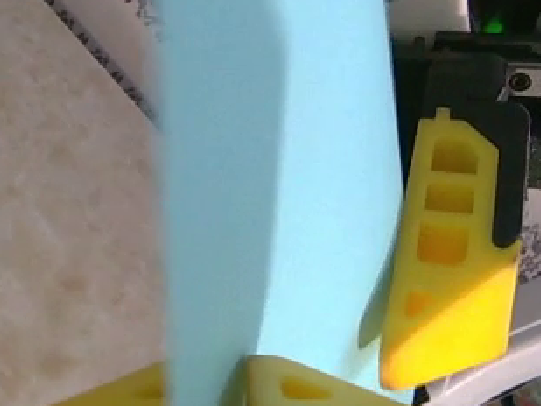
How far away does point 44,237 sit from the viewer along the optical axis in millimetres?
510

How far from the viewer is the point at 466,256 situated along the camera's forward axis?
0.155m

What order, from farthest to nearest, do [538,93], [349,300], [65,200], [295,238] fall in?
[65,200], [538,93], [349,300], [295,238]

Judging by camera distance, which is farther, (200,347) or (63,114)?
(63,114)

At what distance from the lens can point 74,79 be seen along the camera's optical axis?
26.01 inches

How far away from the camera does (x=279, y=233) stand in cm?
10.2

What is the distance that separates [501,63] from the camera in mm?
181

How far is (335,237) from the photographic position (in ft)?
0.413

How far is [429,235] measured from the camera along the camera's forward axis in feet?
0.525

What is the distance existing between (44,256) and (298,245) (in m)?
0.426

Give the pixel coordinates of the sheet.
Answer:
(263,27)

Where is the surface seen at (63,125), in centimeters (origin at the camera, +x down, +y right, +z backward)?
(-7.0, -18.6, -60.6)

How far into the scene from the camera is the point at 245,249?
0.299 ft

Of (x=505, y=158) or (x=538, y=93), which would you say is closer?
(x=505, y=158)

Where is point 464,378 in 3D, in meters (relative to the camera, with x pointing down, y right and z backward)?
(0.116, 0.129, -0.482)

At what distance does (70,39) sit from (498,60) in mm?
595

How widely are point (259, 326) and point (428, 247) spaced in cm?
7.2

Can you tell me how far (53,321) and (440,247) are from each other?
0.371 meters
